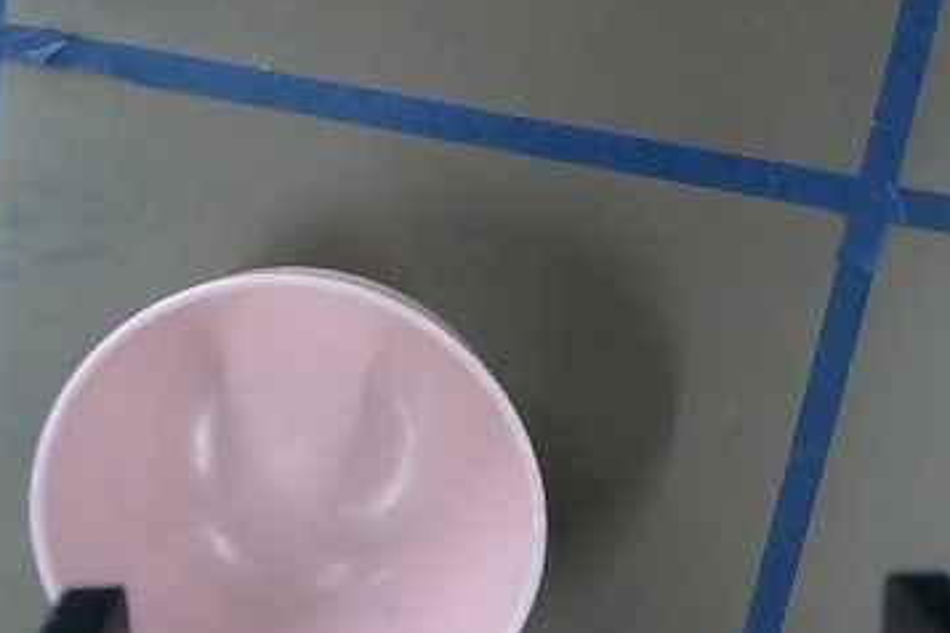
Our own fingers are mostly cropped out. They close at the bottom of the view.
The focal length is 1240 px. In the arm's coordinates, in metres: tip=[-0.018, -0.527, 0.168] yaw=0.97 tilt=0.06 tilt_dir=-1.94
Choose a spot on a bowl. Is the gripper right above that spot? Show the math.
Bowl: pixel (286, 458)
Spot straight below the gripper: (492, 307)
Offset right in the image ≈ -0.057 m
Offset up in the image ≈ -0.042 m
Image right, in the arm's axes = (cos(yaw), sin(yaw)) = (cos(0.97), sin(0.97)) = (0.565, 0.825)
Image up, in the arm's axes = (-sin(yaw), cos(yaw)) = (-0.825, 0.565)
Move = offset right * image right + offset up * image up = -0.057 * (0.565, 0.825) + (-0.042) * (-0.825, 0.565) = (0.002, -0.071) m
New position = tip + move = (-0.018, -0.527) + (0.002, -0.071) = (-0.016, -0.598) m
Length of the move = sqrt(0.002^2 + (-0.071)^2) = 0.071 m
Lined up (within 0.02 m)? 0.071 >= 0.02, so no
